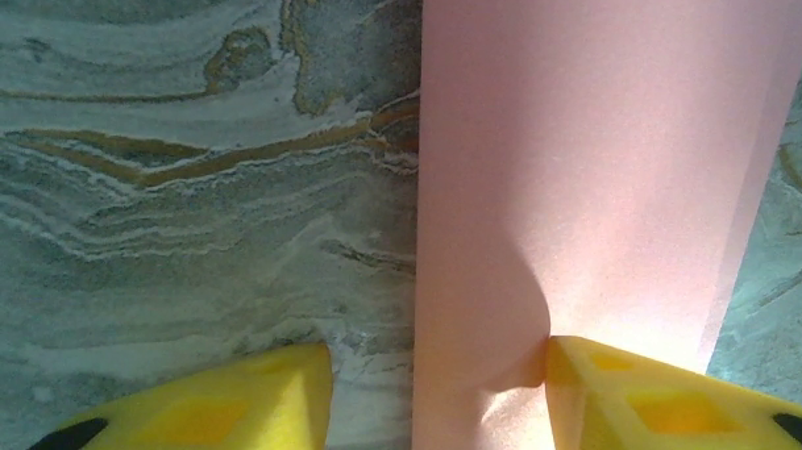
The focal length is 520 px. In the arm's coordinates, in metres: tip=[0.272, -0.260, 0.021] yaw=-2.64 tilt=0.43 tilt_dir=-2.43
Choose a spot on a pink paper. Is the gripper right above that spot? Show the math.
Pink paper: at (622, 5)
Going straight down, the gripper lands at: (424, 349)
Gap right in the image ~ 0.035 m
Gap up in the image ~ 0.062 m
Image right, in the arm's axes = (cos(yaw), sin(yaw)) = (cos(-2.64), sin(-2.64)) = (-0.877, -0.481)
Image up, in the arm's axes = (-sin(yaw), cos(yaw)) = (0.481, -0.877)
Move = gap right * image right + gap up * image up = 0.035 * (-0.877, -0.481) + 0.062 * (0.481, -0.877) = (-0.001, -0.071) m
Target = tip + move = (0.272, -0.260) + (-0.001, -0.071) = (0.271, -0.331) m
Length of the move = sqrt((-0.001)**2 + (-0.071)**2) = 0.071 m
Lined up (within 0.02 m)? 0.071 >= 0.02, so no
